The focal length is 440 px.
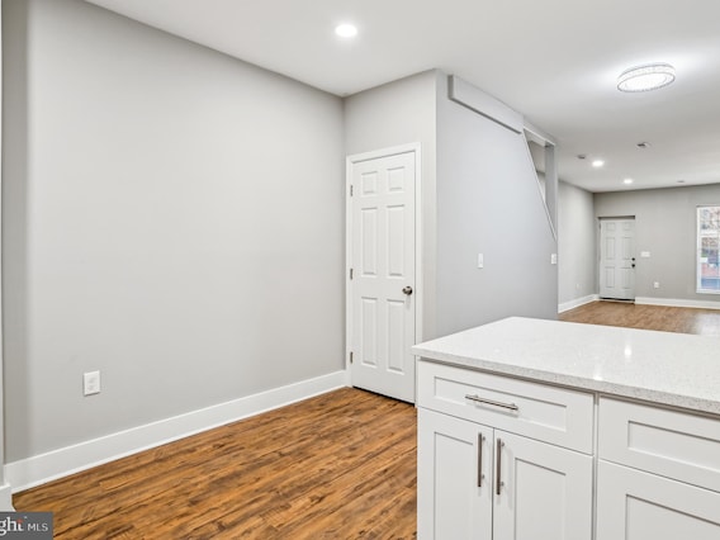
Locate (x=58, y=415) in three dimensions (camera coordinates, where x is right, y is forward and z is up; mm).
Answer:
(-1611, 2407, -779)

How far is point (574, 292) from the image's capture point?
30.4 ft

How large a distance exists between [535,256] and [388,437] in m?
2.99

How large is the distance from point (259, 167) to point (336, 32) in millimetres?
1102

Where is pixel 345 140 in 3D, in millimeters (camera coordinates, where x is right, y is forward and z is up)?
(-129, 4009, 1179)

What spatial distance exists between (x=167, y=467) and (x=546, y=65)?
3.78 metres

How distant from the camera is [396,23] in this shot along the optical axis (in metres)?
2.75

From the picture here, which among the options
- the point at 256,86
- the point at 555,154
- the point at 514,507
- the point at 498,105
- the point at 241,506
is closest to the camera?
the point at 514,507

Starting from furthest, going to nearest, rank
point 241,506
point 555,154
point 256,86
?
1. point 555,154
2. point 256,86
3. point 241,506

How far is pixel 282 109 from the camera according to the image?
3530 millimetres

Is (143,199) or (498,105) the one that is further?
(498,105)

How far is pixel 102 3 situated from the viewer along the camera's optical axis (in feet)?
8.28

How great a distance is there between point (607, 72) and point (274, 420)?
376 centimetres

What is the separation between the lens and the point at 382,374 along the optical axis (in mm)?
3758

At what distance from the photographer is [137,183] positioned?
2.71 m

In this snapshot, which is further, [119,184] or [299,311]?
[299,311]

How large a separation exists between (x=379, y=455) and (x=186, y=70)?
276 centimetres

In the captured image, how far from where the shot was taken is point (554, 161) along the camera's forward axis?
5530 mm

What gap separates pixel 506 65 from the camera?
11.1ft

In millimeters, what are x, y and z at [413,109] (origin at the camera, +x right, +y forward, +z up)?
(432, 3500, 1276)

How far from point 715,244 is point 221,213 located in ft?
33.1

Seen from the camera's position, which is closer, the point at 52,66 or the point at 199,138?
the point at 52,66

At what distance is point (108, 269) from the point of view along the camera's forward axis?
2587 mm
